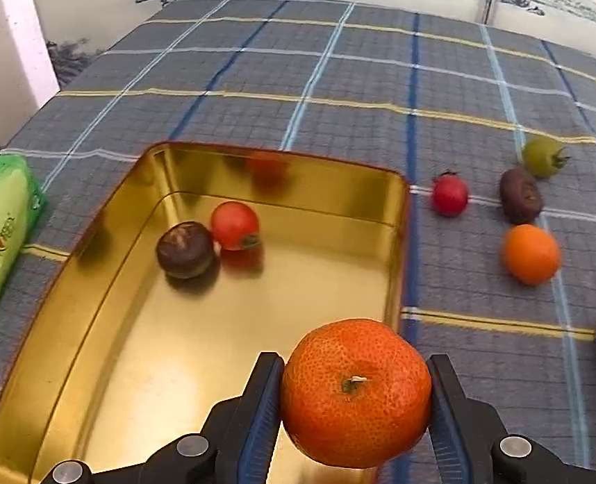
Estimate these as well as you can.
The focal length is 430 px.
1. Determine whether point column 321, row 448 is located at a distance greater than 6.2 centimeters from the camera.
Yes
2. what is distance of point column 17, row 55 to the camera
Close to 83.5 centimeters.
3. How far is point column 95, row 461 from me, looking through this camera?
Point column 95, row 461 sits about 18.9 centimeters away.
